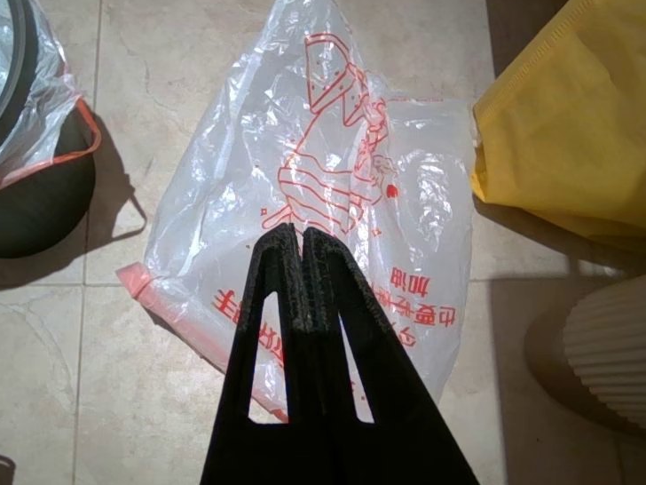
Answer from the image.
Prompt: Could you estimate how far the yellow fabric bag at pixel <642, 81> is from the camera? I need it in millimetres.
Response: I'd estimate 501 mm.

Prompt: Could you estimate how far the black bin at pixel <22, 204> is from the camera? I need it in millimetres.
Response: I'd estimate 546 mm.

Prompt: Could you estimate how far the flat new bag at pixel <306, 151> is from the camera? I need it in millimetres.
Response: I'd estimate 639 mm.

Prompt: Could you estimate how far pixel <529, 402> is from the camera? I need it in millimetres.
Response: I'd estimate 679 mm.

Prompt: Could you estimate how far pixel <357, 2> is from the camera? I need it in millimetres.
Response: I'd estimate 768 mm.

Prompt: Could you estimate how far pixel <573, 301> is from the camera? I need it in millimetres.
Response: I'd estimate 665 mm.

